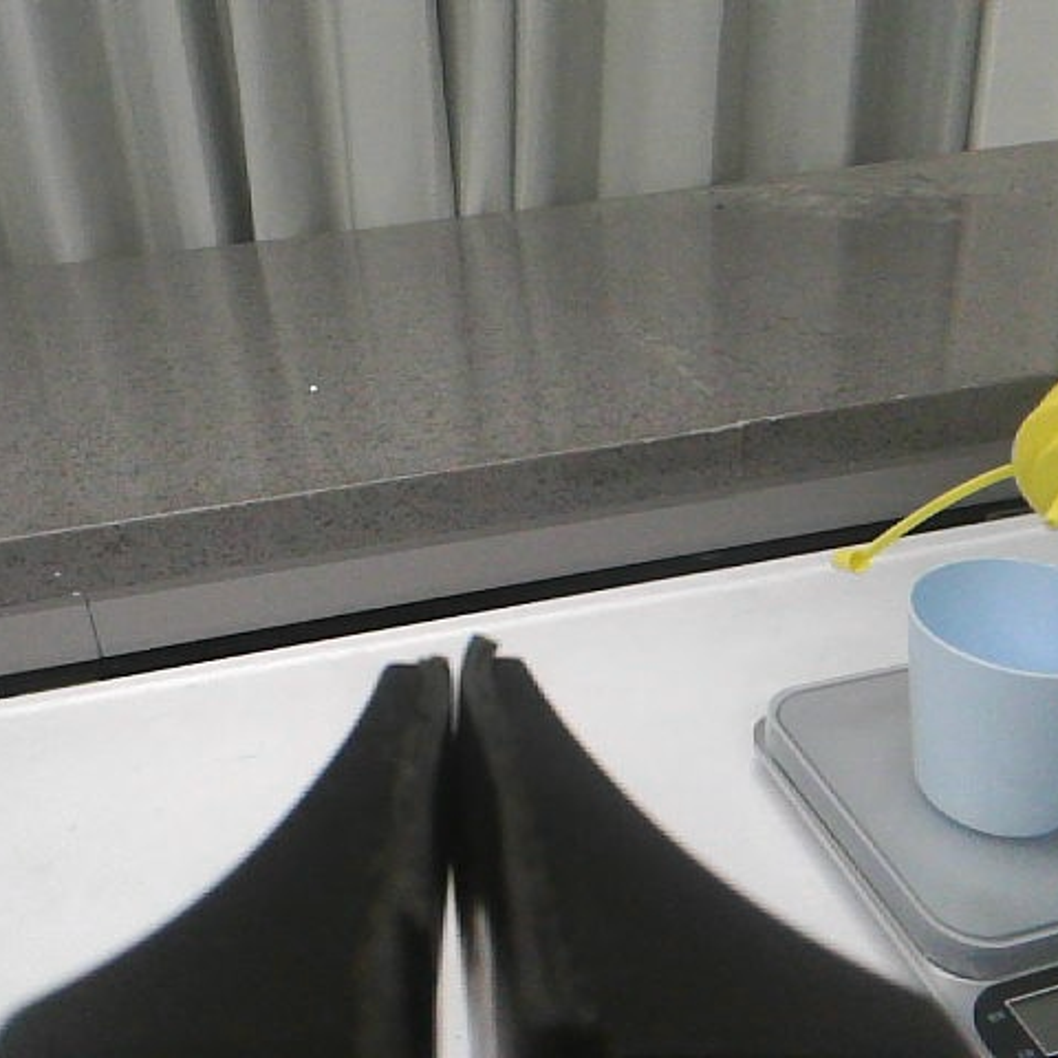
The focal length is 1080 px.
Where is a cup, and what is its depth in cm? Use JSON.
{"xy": [1026, 649], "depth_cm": 42.0}
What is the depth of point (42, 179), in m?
1.053
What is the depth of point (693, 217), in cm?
106.8
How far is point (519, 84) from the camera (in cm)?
113.2
